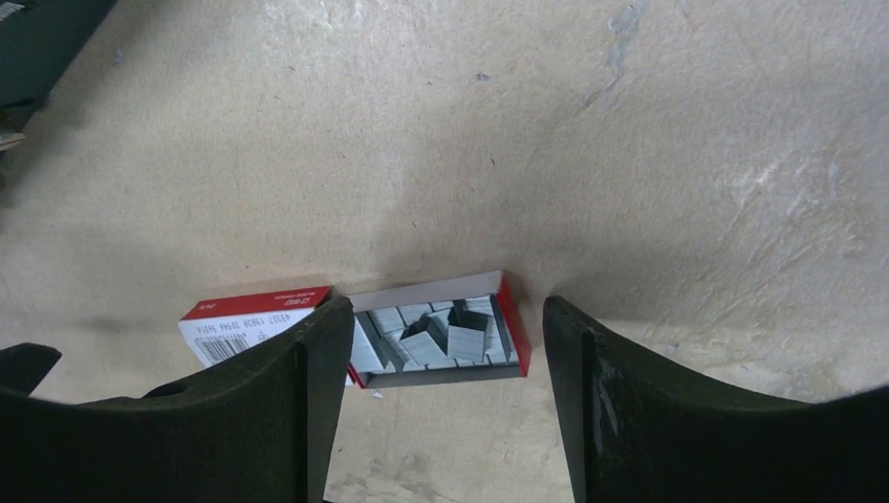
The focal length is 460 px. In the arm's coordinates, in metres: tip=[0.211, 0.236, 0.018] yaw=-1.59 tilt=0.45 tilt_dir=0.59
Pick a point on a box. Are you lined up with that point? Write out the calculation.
Box: pixel (439, 330)
Where the gripper would land: (448, 305)
Error right in the picture ≈ -0.004 m
Error up in the picture ≈ -0.011 m
Picture right, in the arm's axes = (cos(yaw), sin(yaw)) = (cos(-1.59), sin(-1.59)) = (-0.019, -1.000)
Picture up, in the arm's axes = (-sin(yaw), cos(yaw)) = (1.000, -0.019)
Move = error right × picture right + error up × picture up = -0.004 × (-0.019, -1.000) + (-0.011) × (1.000, -0.019) = (-0.011, 0.004) m
New position = tip + move = (0.211, 0.236) + (-0.011, 0.004) = (0.200, 0.240) m
Distance to move = √((-0.011)² + 0.004²) = 0.012 m
Lined up (within 0.02 m)? 0.012 < 0.02, so yes
